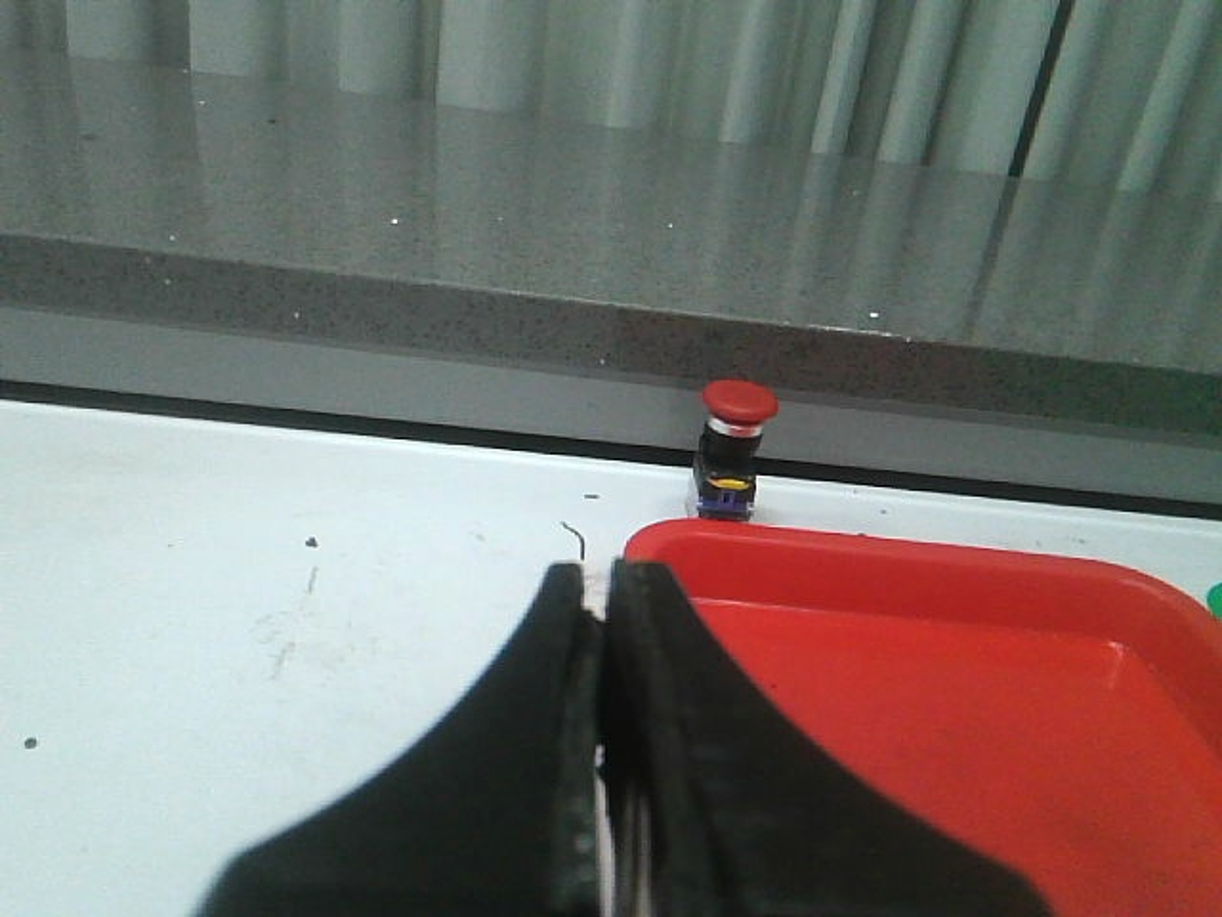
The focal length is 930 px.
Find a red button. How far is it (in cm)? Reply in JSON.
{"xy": [739, 402], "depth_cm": 46.4}
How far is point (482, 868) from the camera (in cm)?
5.9
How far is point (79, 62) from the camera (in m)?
1.10
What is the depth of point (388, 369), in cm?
53.8
